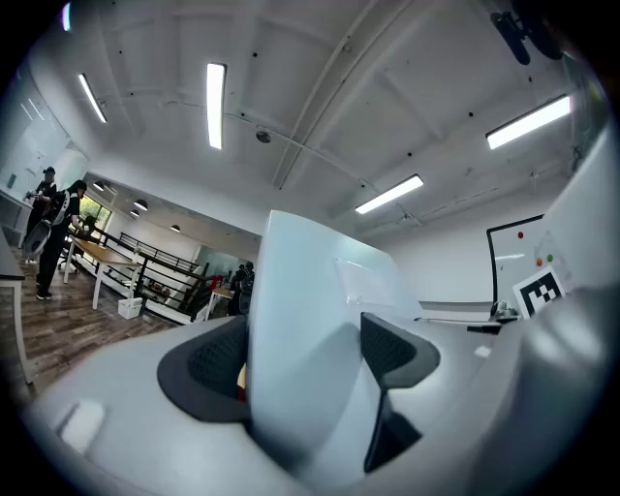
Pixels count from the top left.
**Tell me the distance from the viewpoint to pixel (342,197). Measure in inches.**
132.0 inches

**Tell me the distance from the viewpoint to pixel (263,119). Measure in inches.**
76.8 inches

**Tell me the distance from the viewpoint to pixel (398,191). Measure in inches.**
75.4 inches

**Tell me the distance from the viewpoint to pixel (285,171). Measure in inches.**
115.0 inches

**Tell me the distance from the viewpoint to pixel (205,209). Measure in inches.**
105.1 inches

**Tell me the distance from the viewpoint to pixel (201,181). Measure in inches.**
105.9 inches

